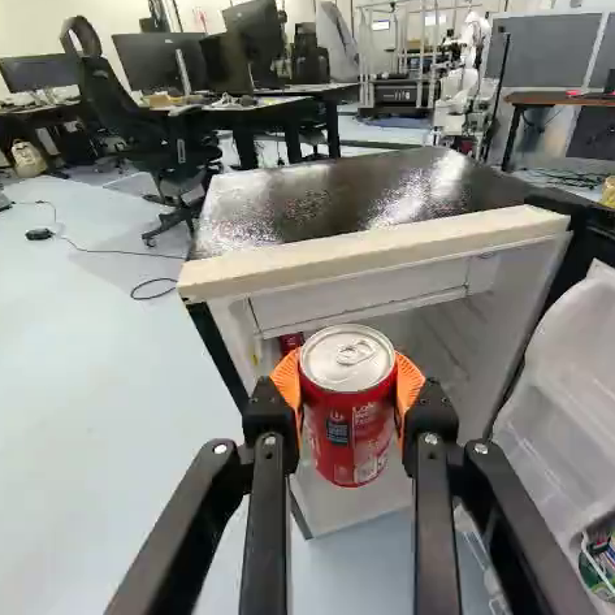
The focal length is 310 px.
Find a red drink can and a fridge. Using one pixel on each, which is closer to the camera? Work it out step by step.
Red drink can: pixel (346, 360), depth ~ 16.3 cm
Fridge: pixel (580, 347), depth ~ 37.1 cm
Comparison: 16.3 < 37.1
Answer: red drink can
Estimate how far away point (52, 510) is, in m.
0.880
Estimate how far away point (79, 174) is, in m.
3.984
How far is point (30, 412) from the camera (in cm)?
114.7
